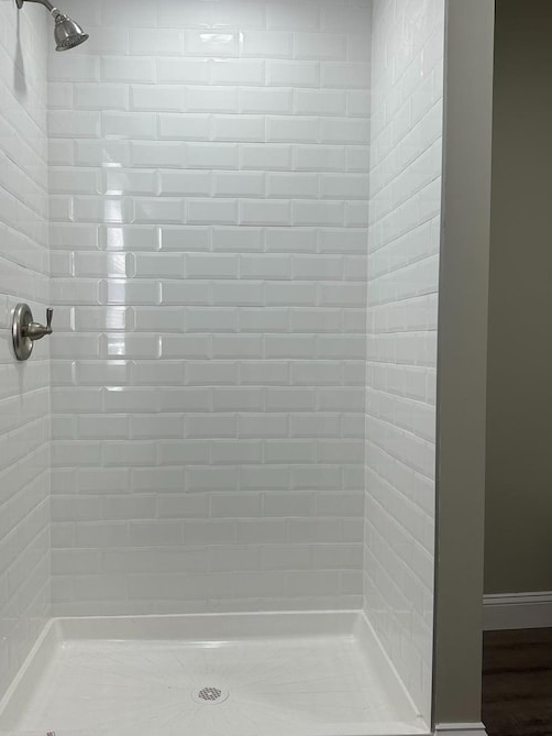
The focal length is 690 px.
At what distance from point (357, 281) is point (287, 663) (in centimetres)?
149

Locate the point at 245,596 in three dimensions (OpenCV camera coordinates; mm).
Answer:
(-123, 923, 2784)

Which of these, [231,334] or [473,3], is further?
[231,334]

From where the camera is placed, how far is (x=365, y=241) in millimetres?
2763

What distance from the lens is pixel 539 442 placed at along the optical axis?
308 cm

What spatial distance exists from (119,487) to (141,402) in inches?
13.9

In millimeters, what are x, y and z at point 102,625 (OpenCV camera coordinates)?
(-685, 1017, 2704)

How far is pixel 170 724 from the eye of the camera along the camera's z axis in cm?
208

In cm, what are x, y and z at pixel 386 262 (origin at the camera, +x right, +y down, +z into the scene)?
(40, -38, 250)

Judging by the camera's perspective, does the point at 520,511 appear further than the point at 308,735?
Yes

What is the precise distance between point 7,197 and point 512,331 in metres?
2.11

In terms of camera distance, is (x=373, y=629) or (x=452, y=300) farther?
(x=373, y=629)

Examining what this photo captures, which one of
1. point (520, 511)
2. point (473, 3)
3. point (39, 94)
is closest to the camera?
point (473, 3)

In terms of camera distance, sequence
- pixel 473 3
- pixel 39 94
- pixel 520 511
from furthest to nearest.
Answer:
pixel 520 511 > pixel 39 94 > pixel 473 3

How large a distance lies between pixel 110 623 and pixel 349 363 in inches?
55.2

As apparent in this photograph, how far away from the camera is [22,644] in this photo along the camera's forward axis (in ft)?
7.58

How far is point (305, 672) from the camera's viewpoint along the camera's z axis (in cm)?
253

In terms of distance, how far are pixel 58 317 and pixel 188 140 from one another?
854 millimetres

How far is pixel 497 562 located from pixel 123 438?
1.72 metres

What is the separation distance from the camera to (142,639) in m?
2.72

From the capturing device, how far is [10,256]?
2.12 meters

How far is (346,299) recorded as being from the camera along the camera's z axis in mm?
2768

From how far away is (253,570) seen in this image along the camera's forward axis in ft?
9.13
